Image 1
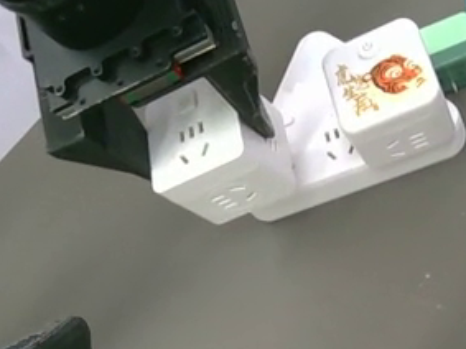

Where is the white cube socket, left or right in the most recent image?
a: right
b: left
a: right

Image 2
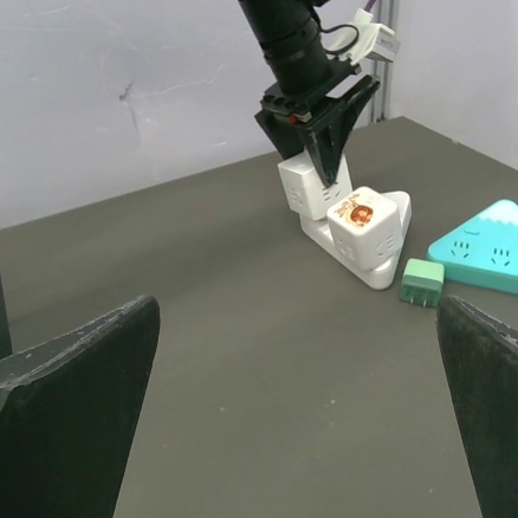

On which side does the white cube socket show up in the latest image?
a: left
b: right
b: right

